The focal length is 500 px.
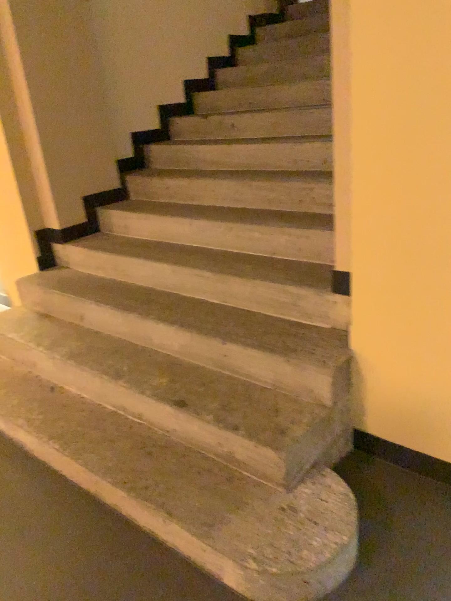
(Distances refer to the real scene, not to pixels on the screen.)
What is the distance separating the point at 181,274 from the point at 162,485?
109 centimetres

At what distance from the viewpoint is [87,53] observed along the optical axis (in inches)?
121

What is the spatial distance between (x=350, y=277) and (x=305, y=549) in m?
0.95

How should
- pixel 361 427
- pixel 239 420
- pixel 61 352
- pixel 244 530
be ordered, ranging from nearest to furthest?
pixel 244 530 → pixel 239 420 → pixel 361 427 → pixel 61 352

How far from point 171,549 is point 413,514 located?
820 millimetres

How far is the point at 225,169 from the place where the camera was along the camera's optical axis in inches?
124

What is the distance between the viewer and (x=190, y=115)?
381 cm

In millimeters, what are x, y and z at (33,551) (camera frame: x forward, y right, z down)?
(1710, -656, 883)

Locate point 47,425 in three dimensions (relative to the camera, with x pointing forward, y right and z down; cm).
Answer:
(217, -77, 57)

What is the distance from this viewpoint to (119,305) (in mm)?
2516

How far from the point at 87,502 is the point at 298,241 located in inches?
56.0

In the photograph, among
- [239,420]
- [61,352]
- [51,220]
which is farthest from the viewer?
[51,220]

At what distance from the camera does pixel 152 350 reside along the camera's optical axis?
7.68ft

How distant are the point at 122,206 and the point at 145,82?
1010 mm

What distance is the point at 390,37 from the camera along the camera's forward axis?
1.40 meters

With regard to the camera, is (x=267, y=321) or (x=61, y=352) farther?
(x=61, y=352)

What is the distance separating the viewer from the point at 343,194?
176cm

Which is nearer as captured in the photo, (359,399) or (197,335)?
(359,399)

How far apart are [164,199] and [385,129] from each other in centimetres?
189

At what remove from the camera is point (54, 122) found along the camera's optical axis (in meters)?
2.97

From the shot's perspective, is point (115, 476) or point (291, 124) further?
point (291, 124)

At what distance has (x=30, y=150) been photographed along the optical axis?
298 centimetres

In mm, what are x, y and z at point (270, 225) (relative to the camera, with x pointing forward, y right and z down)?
(2617, 239, -359)
